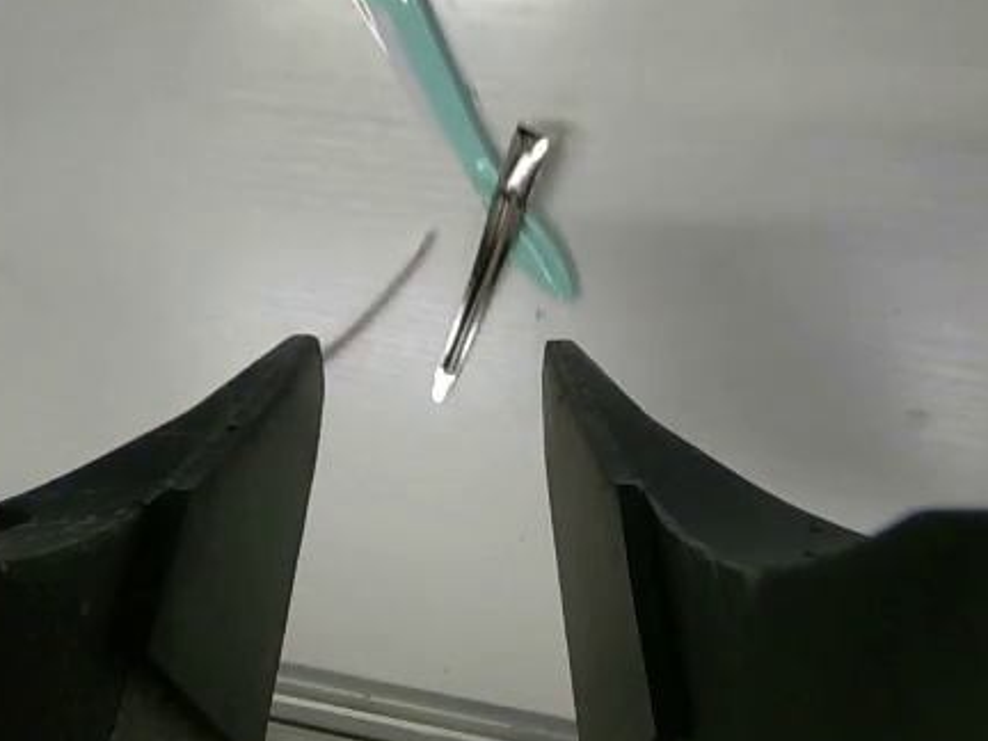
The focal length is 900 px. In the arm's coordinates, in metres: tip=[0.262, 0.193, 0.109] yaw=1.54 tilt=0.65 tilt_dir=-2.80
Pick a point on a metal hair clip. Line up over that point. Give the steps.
Metal hair clip: pixel (527, 147)
Spot straight below the gripper: (539, 224)
Error right in the image ~ -0.004 m
Error up in the image ~ 0.021 m
Image right, in the arm's axes = (cos(yaw), sin(yaw)) = (cos(1.54), sin(1.54)) = (0.031, 1.000)
Image up, in the arm's axes = (-sin(yaw), cos(yaw)) = (-1.000, 0.031)
Move = error right * image right + error up * image up = -0.004 * (0.031, 1.000) + 0.021 * (-1.000, 0.031) = (-0.021, -0.003) m
Goal = tip + move = (0.262, 0.193) + (-0.021, -0.003) = (0.241, 0.190) m
Length of the move = sqrt((-0.021)**2 + (-0.003)**2) = 0.021 m
Lined up before moving (within 0.02 m)? 0.021 >= 0.02, so no
